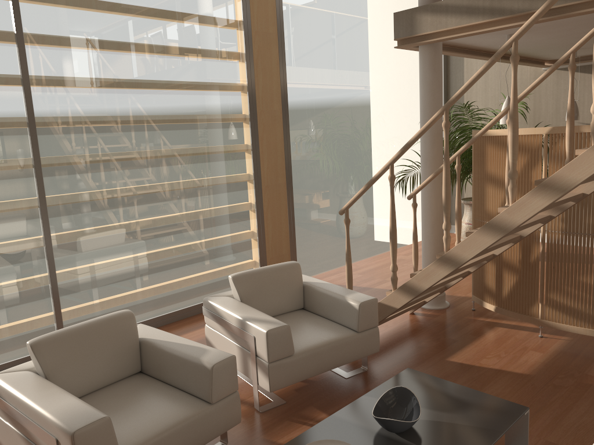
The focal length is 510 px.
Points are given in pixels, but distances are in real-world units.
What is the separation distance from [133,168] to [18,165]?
904 millimetres

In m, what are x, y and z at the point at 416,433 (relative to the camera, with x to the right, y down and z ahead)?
(0.55, 0.97, 2.37)

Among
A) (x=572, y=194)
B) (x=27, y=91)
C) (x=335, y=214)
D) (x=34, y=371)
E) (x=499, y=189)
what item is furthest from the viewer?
(x=335, y=214)

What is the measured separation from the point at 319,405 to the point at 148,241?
2261mm

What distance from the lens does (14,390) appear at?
2408 mm

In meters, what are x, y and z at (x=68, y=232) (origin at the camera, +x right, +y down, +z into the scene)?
(-1.83, 0.08, 4.13)

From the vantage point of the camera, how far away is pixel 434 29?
168 inches

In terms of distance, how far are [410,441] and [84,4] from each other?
12.8ft

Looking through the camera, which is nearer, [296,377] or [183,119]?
[296,377]

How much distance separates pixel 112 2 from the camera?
4225 mm

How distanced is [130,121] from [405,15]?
100 inches

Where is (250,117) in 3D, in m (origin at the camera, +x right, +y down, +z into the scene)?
(-0.48, -1.09, 5.33)

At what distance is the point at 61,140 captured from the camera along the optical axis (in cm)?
403

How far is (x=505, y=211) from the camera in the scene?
2996mm

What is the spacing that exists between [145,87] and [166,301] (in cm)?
194

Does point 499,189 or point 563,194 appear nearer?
point 563,194

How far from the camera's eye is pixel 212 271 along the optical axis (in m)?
5.15

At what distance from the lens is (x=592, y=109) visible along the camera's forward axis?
2.60 metres

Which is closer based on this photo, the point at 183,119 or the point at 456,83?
the point at 183,119

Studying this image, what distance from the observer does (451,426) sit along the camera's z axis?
2402 millimetres

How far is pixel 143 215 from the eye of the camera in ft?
15.0

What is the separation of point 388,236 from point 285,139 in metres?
2.39

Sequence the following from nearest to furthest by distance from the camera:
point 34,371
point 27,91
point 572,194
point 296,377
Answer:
point 34,371 → point 296,377 → point 572,194 → point 27,91
